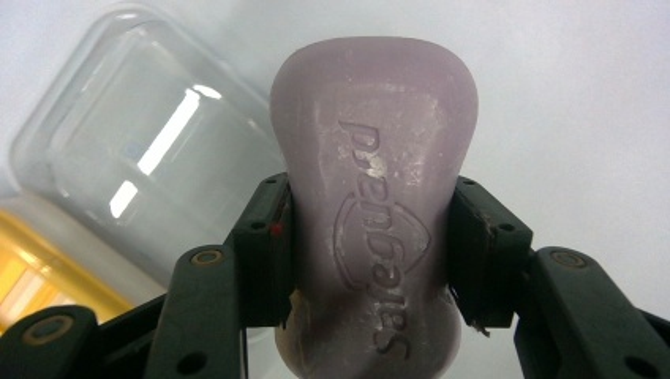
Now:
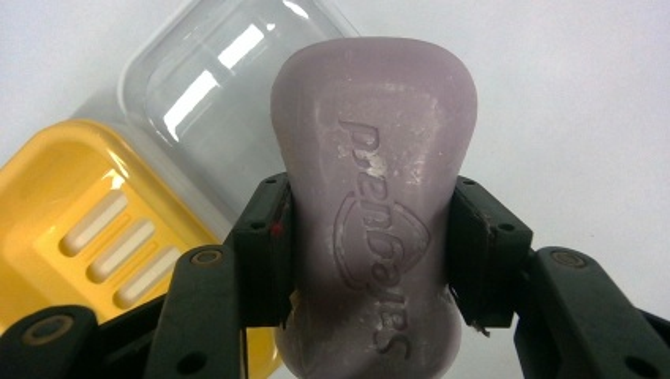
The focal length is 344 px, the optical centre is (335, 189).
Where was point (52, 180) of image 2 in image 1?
out of view
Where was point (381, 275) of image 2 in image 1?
moved
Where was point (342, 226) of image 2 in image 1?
moved
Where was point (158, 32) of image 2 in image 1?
[50, 100]
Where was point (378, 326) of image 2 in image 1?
moved
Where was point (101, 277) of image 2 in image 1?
hidden
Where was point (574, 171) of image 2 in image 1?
[499, 176]
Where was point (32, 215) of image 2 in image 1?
out of view
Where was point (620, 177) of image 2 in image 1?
[548, 176]
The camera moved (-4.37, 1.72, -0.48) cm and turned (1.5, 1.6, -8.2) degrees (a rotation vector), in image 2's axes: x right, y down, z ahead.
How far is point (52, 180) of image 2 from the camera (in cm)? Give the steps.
Same point in image 1: out of view, so can't triangulate
Depth ~ 14.1 cm
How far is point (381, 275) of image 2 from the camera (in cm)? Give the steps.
Same point in image 1: it moved, so can't triangulate
Depth ~ 7.1 cm
